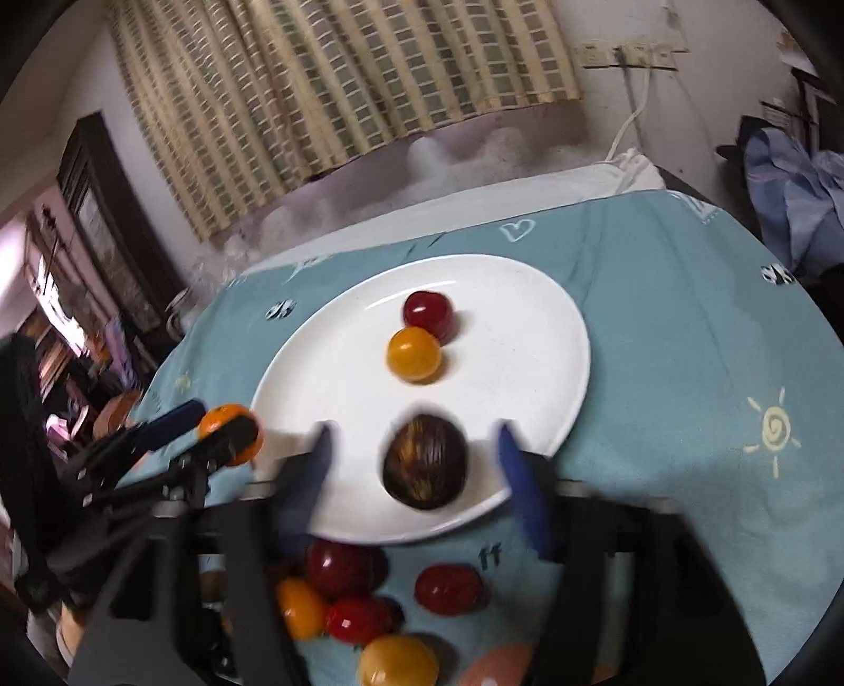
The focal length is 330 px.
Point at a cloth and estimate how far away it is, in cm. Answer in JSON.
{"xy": [250, 98], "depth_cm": 65.4}
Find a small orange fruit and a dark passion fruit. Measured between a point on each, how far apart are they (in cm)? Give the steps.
Small orange fruit: at (221, 415), depth ~ 15.8 cm
Dark passion fruit: at (426, 460), depth ~ 14.0 cm
Offset in the image plane ~ 11.7 cm
Depth offset = 15.8 - 14.0 = 1.8 cm
Straight-line distance = sqrt(offset in the image plane**2 + depth offset**2) = sqrt(11.7**2 + 1.8**2) = 11.8 cm
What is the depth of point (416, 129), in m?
0.794
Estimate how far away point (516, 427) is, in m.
0.180
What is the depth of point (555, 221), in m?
0.326
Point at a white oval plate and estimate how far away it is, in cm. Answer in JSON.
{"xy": [517, 363], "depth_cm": 21.5}
